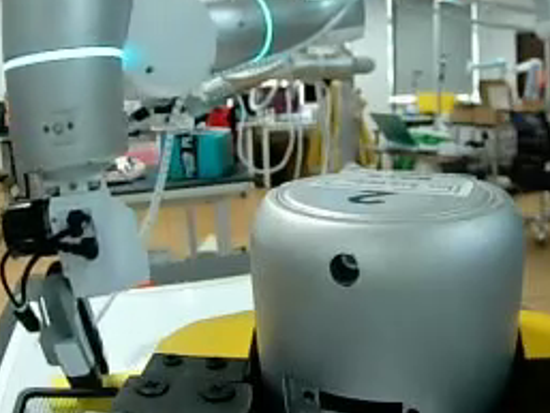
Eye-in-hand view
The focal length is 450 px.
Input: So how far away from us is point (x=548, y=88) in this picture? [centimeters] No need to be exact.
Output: The estimated depth of point (x=548, y=88) from the camera is 412 cm.
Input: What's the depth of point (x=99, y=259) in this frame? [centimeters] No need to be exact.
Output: In camera coordinates, point (x=99, y=259) has a depth of 31 cm.
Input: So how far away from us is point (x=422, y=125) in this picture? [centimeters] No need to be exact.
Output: The distance between the lens and point (x=422, y=125) is 467 cm.
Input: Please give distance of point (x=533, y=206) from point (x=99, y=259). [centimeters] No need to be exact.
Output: Point (x=533, y=206) and point (x=99, y=259) are 391 cm apart.
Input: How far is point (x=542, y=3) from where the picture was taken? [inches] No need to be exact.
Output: The distance from the camera to point (x=542, y=3) is 22 in.
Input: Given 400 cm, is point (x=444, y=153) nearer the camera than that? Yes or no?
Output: Yes
